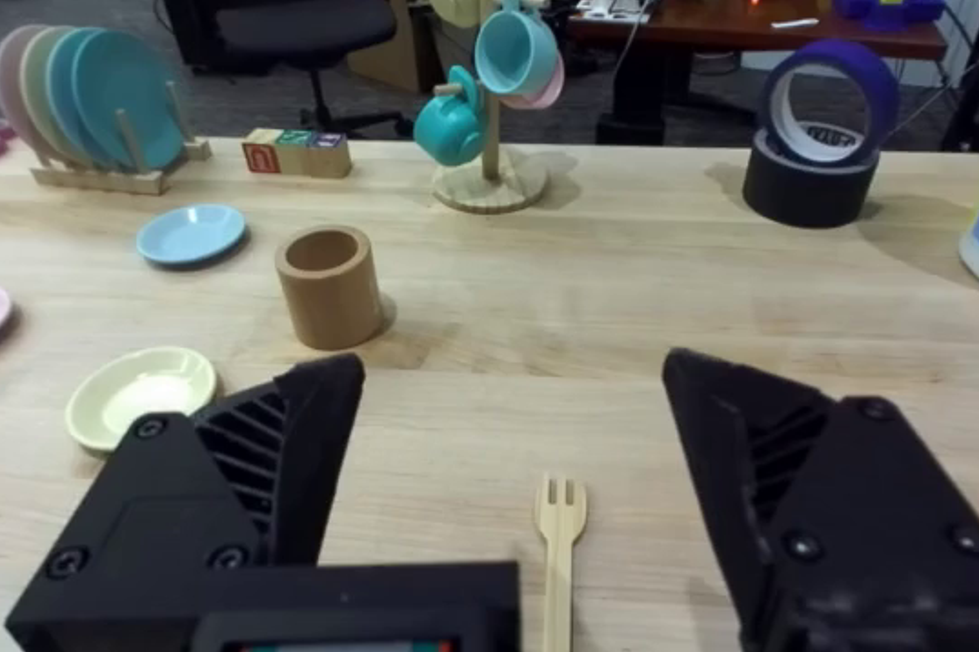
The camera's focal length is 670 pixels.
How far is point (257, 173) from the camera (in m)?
0.60
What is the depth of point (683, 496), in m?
0.34
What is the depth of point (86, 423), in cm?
36.8
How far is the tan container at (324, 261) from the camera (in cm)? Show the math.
True size ≈ 5.4 cm
Edges: (286, 297), (375, 279)
Size in the image = sqrt((375 - 286)^2 + (297 - 279)^2) = 91 px
Depth = focal length * true size / size in the image = 670 * 5.4 / 91 = 39.8 cm
